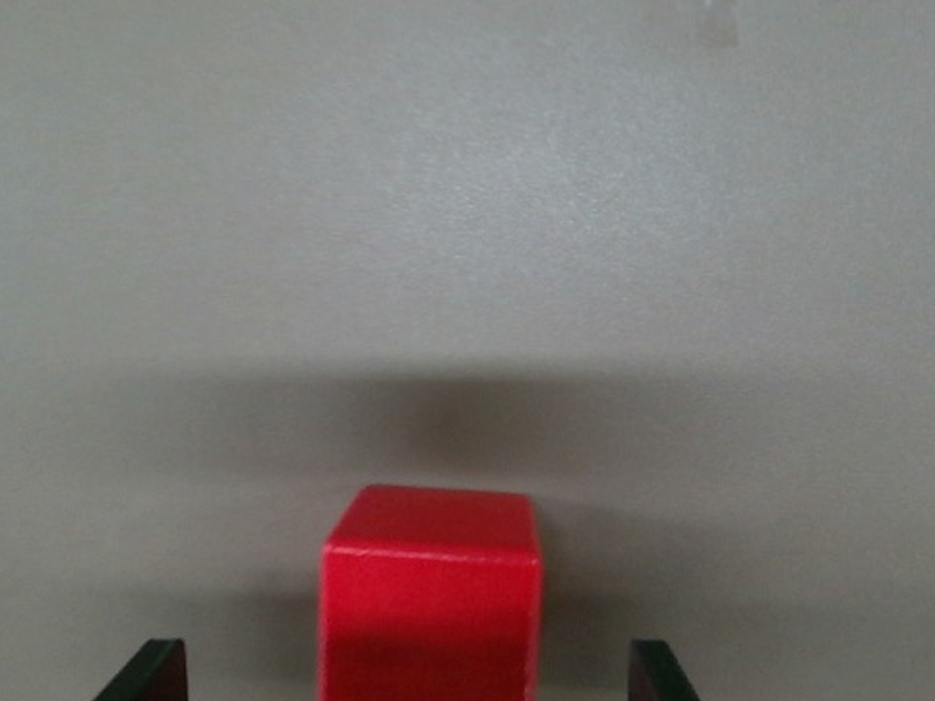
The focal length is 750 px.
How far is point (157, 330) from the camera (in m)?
0.211
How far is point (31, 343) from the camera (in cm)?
21.3
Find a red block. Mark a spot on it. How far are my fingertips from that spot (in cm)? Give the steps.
Where the fingertips would meet: pixel (409, 658), depth: about 16.4 cm
Red block: pixel (432, 570), depth: about 16.6 cm
Ahead = object depth - fingertip depth = 16.6 - 16.4 = 0.2 cm
Right of the fingertips: about 0.5 cm
Down from the fingertips: about -1.9 cm
Distance = sqrt(ahead^2 + right^2 + down^2) = sqrt(0.2^2 + 0.5^2 + (-1.9)^2) = 2.0 cm
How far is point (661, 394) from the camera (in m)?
0.206
